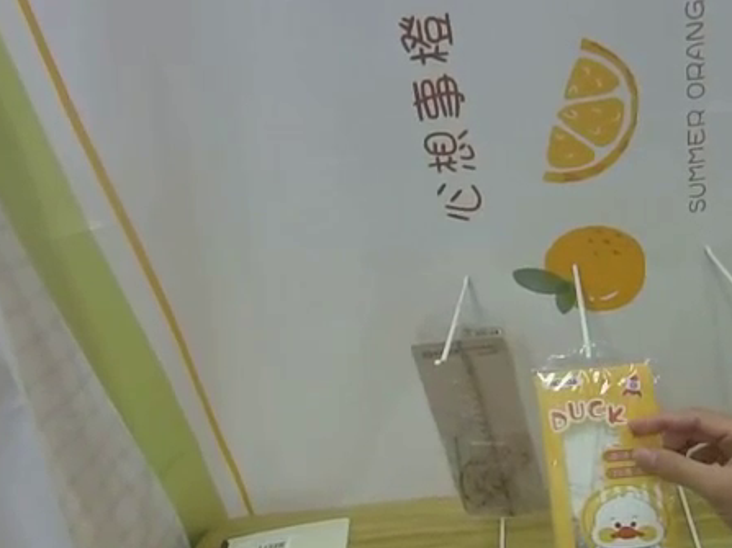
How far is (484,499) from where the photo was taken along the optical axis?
709 mm

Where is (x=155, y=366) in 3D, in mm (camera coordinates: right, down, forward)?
(-190, 95, 743)

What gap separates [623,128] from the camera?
629 mm

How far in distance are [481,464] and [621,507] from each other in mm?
209

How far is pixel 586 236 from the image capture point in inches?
27.28

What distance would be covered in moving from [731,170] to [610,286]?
163mm

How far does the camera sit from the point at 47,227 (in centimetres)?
65.4

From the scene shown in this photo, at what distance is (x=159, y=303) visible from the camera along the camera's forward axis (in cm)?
72.0

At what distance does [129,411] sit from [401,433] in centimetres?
28.0

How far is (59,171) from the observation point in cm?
63.7

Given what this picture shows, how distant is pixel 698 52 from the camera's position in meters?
0.594

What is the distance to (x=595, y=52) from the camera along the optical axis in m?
0.605

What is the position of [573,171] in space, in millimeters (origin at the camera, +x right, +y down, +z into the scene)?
(182, -101, 655)

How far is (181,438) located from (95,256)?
23.4 cm

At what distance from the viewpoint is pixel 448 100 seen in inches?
25.60

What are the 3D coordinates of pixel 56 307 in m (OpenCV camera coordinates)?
(-0.256, 0.032, 0.696)

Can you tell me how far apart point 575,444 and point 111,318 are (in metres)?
0.423

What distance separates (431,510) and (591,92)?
0.526 m
